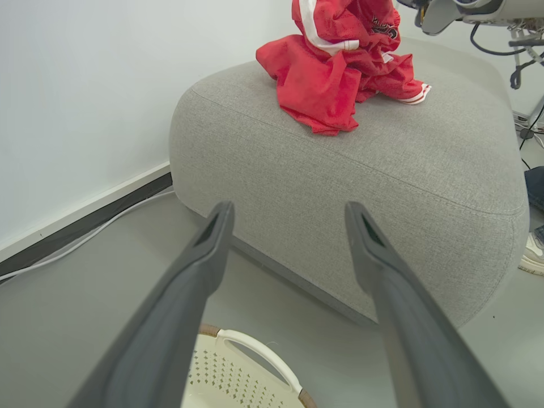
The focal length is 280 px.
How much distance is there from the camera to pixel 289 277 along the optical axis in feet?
1.505

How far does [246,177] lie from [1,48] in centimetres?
33.9

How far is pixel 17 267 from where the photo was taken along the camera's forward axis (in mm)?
451

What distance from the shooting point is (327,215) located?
339 mm

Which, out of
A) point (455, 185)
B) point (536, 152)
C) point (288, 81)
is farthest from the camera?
point (536, 152)

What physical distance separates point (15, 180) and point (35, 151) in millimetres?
52

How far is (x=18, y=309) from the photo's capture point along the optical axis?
414 millimetres

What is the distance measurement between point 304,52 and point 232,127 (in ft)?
0.434

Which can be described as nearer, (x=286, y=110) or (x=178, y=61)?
(x=286, y=110)

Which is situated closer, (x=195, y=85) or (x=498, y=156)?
(x=498, y=156)

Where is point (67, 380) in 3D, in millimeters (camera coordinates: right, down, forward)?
(-269, 233, 361)

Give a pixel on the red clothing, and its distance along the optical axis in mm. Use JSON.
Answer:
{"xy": [325, 84], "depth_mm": 308}

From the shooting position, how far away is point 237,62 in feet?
2.239

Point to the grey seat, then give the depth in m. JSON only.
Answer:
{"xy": [371, 187], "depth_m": 0.309}

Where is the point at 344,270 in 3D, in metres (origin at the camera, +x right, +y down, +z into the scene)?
(0.096, 0.087, 0.364)

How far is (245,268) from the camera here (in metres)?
0.530

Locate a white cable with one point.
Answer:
(62, 255)

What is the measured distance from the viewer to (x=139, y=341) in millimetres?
63

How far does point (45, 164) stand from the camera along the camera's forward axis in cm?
43.1

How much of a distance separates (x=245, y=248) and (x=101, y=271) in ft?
0.831
